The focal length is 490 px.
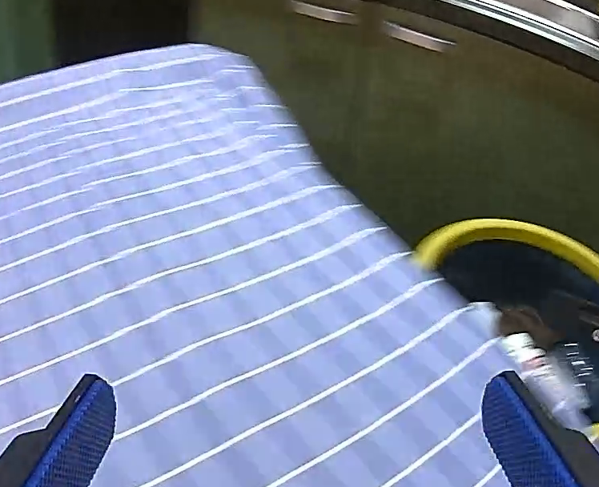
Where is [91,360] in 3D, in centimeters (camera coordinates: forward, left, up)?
(22.9, 10.5, -5.9)

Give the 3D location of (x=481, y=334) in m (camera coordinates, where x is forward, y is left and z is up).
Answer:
(0.270, -0.106, -0.053)

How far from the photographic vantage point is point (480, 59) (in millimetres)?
668

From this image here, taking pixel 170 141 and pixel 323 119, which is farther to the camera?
pixel 323 119

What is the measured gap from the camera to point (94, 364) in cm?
22.8

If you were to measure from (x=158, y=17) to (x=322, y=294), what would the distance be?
3.111 ft

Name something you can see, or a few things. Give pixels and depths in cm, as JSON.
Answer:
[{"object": "table", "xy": [218, 284], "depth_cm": 28.0}]

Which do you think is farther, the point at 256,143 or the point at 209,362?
the point at 256,143

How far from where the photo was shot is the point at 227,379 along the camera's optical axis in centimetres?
23.3

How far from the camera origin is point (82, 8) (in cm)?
112.2

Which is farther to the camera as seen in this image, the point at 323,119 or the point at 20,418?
the point at 323,119

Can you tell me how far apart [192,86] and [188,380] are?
1.098 ft

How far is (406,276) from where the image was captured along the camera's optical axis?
0.300 metres

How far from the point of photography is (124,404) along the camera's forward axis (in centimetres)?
21.4

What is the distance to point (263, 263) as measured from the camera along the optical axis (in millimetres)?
297

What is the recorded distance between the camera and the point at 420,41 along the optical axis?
0.696 m

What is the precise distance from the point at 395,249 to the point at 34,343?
0.226m

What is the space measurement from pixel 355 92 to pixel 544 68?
12.99 inches
